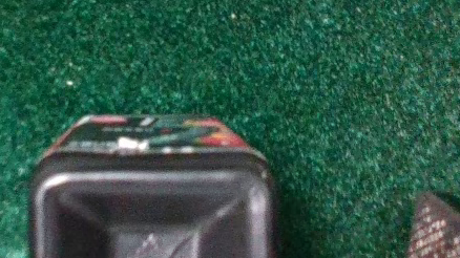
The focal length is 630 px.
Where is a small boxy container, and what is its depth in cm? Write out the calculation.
Pixel: (152, 208)
Edges: (30, 223), (273, 223)
Size in pixels = 273 - 30 = 243 px
Actual size ≈ 3.7 cm
Distance from the camera = focal length × actual size / size in pixels = 630 × 3.7 / 243 = 9.6 cm
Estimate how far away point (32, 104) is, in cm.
17.4
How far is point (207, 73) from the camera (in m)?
0.174
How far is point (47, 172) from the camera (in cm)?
9.7
